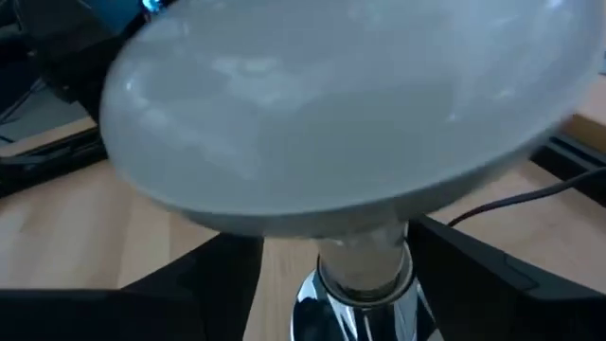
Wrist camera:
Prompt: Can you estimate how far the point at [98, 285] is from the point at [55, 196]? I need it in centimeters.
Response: 19.2 centimeters

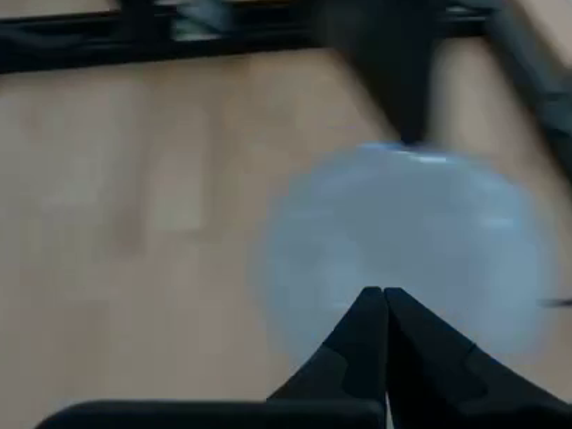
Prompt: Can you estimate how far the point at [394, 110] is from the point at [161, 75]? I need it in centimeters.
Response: 41.2 centimeters

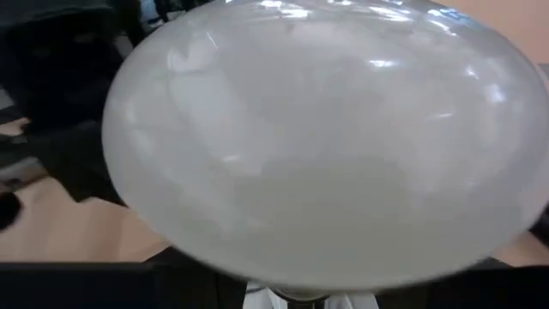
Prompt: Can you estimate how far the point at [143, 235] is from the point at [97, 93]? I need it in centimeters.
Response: 17.5 centimeters

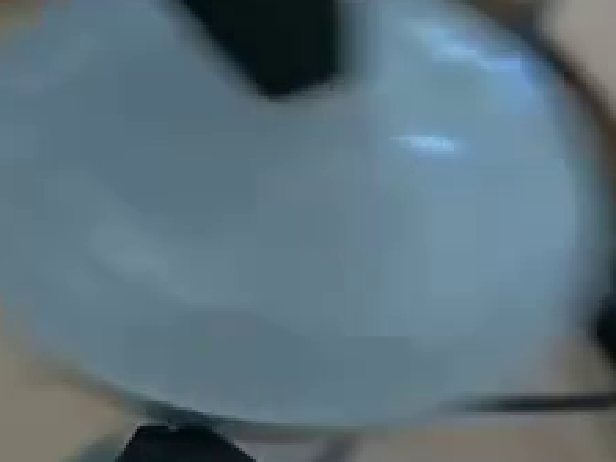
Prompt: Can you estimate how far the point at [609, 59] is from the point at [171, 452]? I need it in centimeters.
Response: 41.2 centimeters

